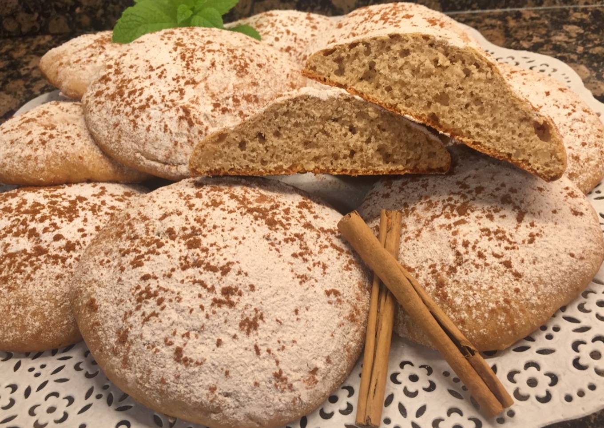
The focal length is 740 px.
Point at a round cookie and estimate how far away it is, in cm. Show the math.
Position in the image: (180, 94)
Endpoints: (89, 128), (283, 54)
Span in the image = sqrt((283 - 89)^2 + (128 - 54)^2) = 208 px
True span: about 7.9 cm
Depth = focal length * true span / span in the image = 740 * 7.9 / 208 = 28.1 cm
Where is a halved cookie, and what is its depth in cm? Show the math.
Position in the image: (319, 140)
Endpoints: (196, 145), (437, 138)
Span in the image = sqrt((437 - 196)^2 + (145 - 138)^2) = 241 px
True span: about 8.2 cm
Depth = focal length * true span / span in the image = 740 * 8.2 / 241 = 25.2 cm
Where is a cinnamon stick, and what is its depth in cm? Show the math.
Position in the image: (421, 312)
Endpoints: (345, 216), (501, 410)
Span in the image = sqrt((501 - 345)^2 + (410 - 216)^2) = 249 px
True span: about 7.9 cm
Depth = focal length * true span / span in the image = 740 * 7.9 / 249 = 23.5 cm
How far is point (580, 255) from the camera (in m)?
0.24
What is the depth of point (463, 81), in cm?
23.5
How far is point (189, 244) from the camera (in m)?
0.24
